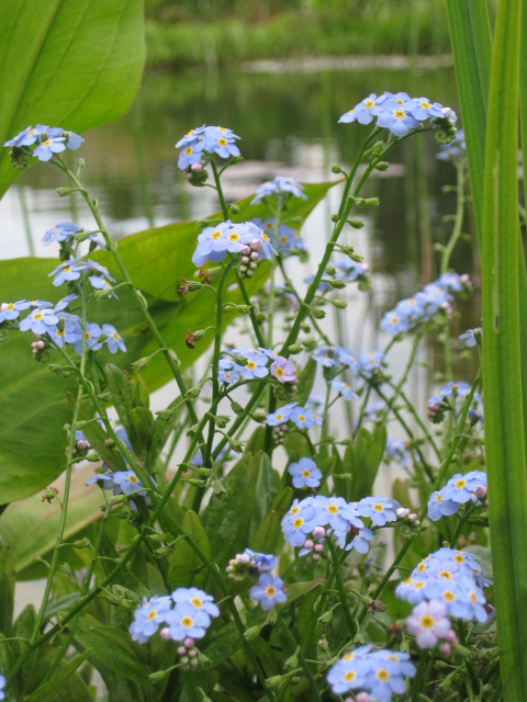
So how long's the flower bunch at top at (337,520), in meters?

0.029 meters

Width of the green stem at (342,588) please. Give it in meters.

0.002 meters

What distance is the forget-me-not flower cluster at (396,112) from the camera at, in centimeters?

38.7 centimeters

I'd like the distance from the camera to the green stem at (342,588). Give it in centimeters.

36.0 centimeters

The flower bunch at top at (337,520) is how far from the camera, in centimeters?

34.0 centimeters

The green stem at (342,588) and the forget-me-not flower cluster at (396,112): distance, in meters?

0.136 meters

